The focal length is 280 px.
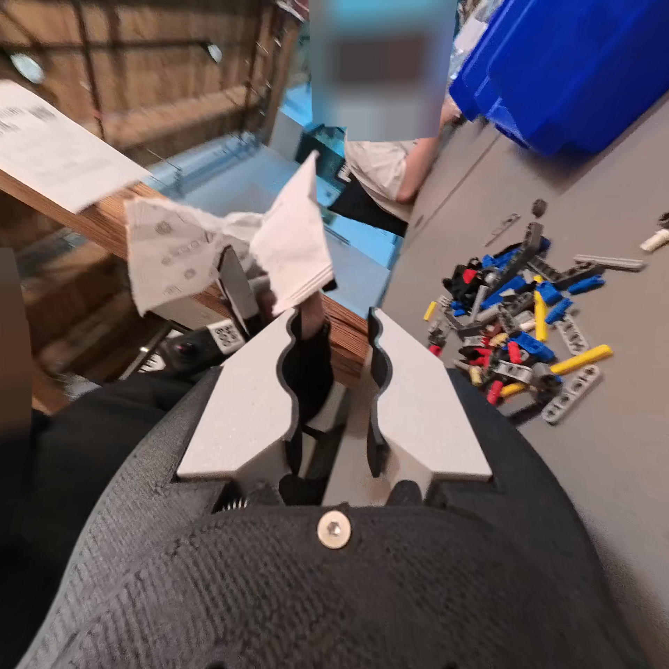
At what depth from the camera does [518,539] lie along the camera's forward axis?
0.170 ft

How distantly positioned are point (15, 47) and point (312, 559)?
3.54 m

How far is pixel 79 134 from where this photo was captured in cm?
83.2

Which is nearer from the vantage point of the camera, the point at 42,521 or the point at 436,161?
the point at 42,521

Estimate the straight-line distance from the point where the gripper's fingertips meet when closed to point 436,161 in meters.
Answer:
1.01

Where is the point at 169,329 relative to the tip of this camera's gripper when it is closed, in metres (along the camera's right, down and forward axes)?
(-0.542, -0.003, 0.767)

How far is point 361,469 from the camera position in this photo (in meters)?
0.27

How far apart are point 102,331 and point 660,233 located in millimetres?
4840

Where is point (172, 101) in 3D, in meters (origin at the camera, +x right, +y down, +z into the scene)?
(-1.954, -2.806, 3.381)

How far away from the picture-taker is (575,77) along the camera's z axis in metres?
0.18

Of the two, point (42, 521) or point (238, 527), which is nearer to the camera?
point (238, 527)

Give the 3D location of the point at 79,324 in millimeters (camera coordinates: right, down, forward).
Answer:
(-3267, -132, 3603)

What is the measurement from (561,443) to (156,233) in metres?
0.21

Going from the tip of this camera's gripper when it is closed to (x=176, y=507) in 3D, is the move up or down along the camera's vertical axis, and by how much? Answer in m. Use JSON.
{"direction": "down", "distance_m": 0.049}

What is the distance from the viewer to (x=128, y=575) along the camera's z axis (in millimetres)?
44

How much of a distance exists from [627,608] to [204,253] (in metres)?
0.23

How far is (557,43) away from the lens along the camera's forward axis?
169 mm

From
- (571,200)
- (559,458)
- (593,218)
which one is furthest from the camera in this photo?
(571,200)

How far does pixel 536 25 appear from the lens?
0.17 m

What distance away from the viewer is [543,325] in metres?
0.16

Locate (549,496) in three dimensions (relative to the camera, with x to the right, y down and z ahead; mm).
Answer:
(45, 34, 58)

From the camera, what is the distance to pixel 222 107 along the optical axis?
3.85 meters

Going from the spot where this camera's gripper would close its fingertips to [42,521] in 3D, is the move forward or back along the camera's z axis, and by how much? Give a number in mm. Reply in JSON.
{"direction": "forward", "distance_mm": 114}

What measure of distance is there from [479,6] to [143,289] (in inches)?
31.79

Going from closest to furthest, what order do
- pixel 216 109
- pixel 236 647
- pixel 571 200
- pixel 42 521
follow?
1. pixel 236 647
2. pixel 571 200
3. pixel 42 521
4. pixel 216 109

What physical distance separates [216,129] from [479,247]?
526.8cm

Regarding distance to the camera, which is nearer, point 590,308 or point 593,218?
point 590,308
